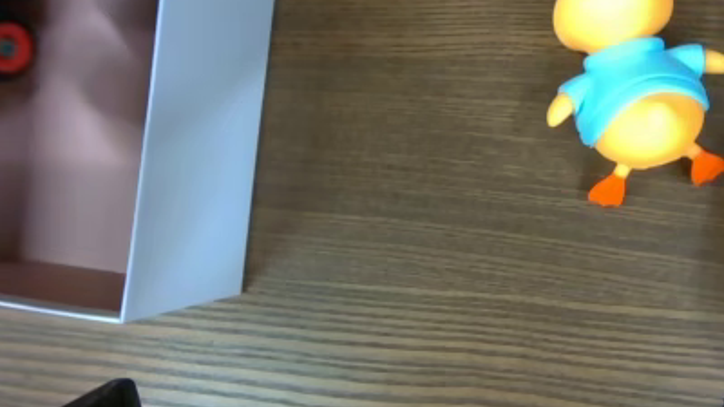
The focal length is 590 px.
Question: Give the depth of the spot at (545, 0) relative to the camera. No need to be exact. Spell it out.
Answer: Eleven inches.

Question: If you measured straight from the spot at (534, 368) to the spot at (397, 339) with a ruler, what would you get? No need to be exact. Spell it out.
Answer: Three inches.

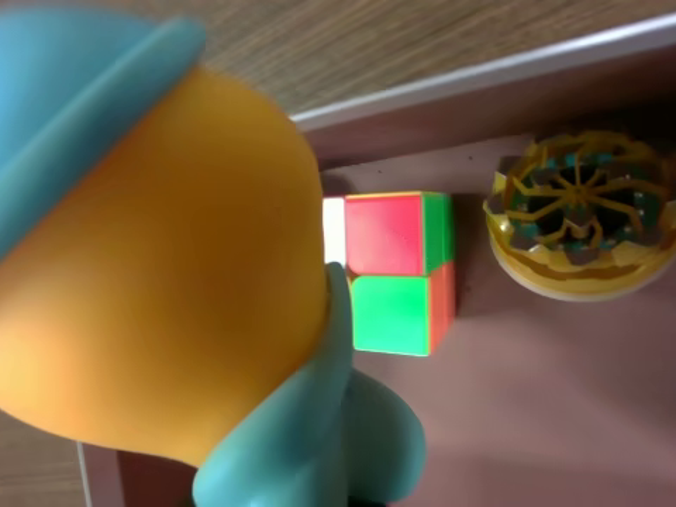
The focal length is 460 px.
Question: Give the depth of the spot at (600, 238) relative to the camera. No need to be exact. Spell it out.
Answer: Five inches.

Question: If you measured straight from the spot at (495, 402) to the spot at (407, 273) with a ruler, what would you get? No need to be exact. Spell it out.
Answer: Three inches.

